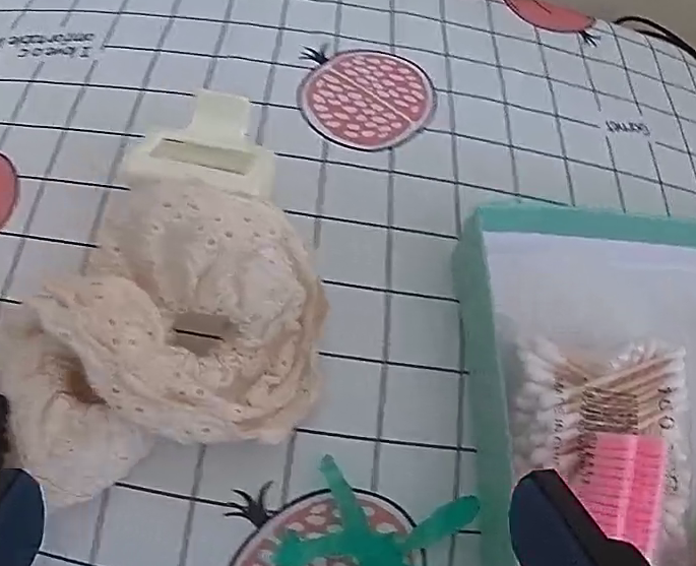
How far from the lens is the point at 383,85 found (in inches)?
11.56

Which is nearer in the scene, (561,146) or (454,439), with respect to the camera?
(454,439)

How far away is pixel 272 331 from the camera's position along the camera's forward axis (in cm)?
19.8

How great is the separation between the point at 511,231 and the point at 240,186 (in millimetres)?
104

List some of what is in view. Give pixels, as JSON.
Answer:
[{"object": "cream lace fabric scrunchie", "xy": [175, 339]}]

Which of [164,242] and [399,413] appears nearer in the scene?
[164,242]

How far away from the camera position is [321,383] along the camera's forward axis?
0.216 m

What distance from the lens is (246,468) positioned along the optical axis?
0.197 metres

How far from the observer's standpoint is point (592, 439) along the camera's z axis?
18.5cm

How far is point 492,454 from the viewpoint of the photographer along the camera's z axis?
0.635 feet

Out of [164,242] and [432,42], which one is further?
[432,42]

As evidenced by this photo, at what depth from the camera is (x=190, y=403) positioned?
0.569ft

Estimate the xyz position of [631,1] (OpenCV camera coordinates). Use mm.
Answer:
(227, -218, 417)

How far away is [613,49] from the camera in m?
0.344

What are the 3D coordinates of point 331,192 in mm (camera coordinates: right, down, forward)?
(-6, -37, 257)

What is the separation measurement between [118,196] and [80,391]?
0.096 m

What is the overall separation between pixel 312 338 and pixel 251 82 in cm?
13.9

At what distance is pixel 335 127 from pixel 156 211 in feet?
0.397
